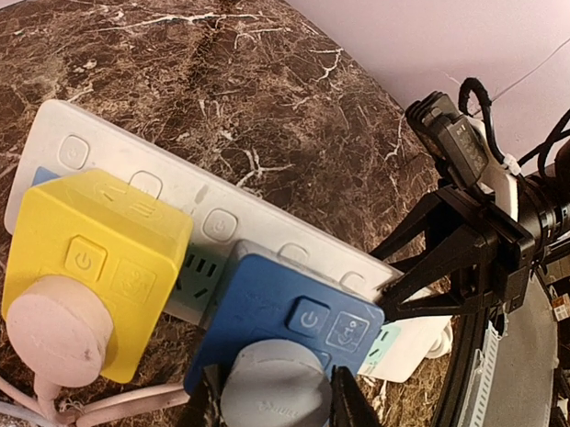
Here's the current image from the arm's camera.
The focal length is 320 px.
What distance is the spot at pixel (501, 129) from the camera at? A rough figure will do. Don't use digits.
Twenty-two inches

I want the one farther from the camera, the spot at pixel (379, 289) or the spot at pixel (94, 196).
The spot at pixel (379, 289)

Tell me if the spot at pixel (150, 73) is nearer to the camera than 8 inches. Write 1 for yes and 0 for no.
0

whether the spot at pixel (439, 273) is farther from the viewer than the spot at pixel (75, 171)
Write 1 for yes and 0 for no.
1

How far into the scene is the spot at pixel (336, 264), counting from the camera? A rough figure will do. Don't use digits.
Seven inches

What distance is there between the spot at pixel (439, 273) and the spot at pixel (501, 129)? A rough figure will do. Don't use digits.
Twenty-three inches

